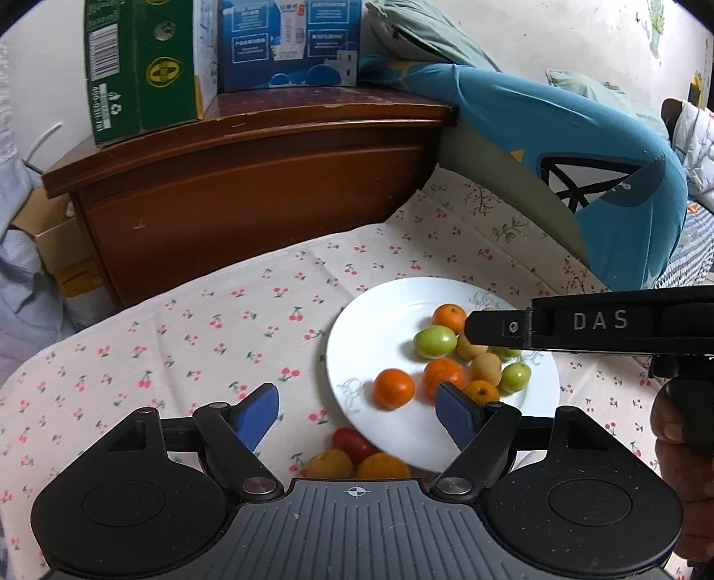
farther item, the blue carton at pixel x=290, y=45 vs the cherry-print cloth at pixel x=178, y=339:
the blue carton
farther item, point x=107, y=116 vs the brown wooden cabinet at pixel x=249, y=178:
the brown wooden cabinet at pixel x=249, y=178
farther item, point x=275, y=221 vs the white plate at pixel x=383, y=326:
point x=275, y=221
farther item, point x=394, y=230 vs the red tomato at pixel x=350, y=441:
point x=394, y=230
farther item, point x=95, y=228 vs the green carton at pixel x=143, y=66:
point x=95, y=228
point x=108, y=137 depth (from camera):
22.1 cm
